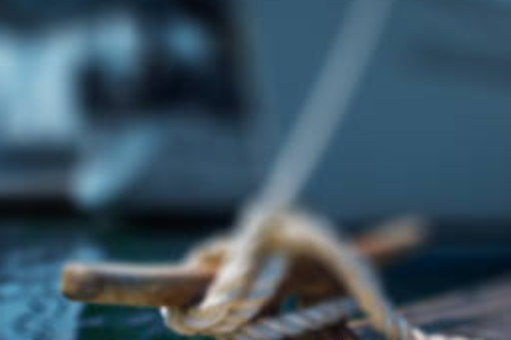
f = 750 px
distance camera to point (450,59) (metres):
1.79
the rope knot distance from lens (metres):
0.57
d(the rope knot at (268,277), point (200,73)) (metres):
1.76
point-to-point distance the rigging line at (328,95)–point (320,81) (metres):
0.06
camera depth of the rigging line at (328,95) (metres):
1.68
